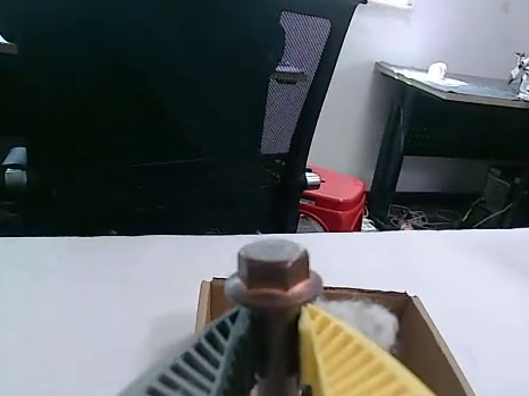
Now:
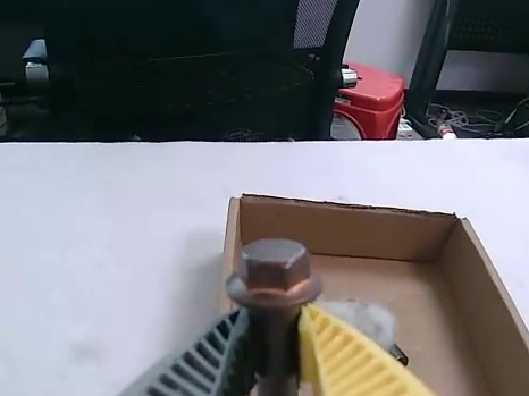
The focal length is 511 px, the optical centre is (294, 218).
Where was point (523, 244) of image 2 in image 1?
[472, 321]
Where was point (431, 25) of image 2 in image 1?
[387, 134]
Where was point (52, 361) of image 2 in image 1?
out of view
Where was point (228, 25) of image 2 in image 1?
[200, 134]
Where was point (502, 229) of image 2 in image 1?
[452, 308]
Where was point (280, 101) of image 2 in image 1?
[249, 201]
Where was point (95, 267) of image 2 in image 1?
[71, 349]
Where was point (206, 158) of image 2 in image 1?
[178, 249]
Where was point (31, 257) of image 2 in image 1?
[9, 341]
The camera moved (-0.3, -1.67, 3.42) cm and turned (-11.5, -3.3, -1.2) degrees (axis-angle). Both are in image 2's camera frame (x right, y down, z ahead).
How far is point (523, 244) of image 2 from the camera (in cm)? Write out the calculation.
Match in image 1: (472, 321)
Lens distortion: small
Without the rotation = (472, 321) rotated by (11.5, 3.3, 1.2) degrees = (501, 222)
Parallax in x = 501 − 523 = -22 px
Pixels from centre = 501 − 294 = 207 px
Depth = (focal length × move right − pixels from centre × move ahead) / parallax = (511 × (-0.3) − 207 × 3.42) / (-22) = (-153.3 − 707.94) / (-22) = -861.24 / (-22) = 39.1 cm
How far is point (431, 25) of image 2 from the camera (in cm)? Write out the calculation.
Match in image 1: (387, 134)
Lens distortion: small
Without the rotation = (387, 134) rotated by (11.5, 3.3, 1.2) degrees = (427, 24)
Parallax in x = 427 − 431 = -4 px, too small to triangulate
Depth ≈ 187.0 cm
